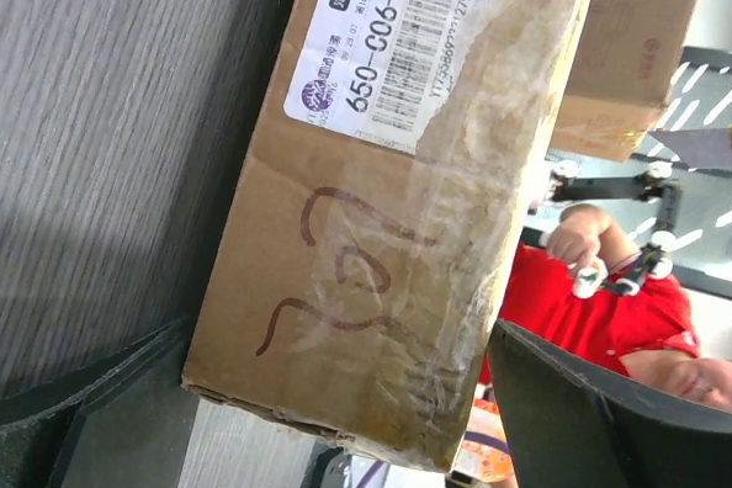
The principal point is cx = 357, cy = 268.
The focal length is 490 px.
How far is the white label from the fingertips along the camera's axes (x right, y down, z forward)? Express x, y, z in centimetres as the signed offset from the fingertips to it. 1.0, -7.2, -2.6
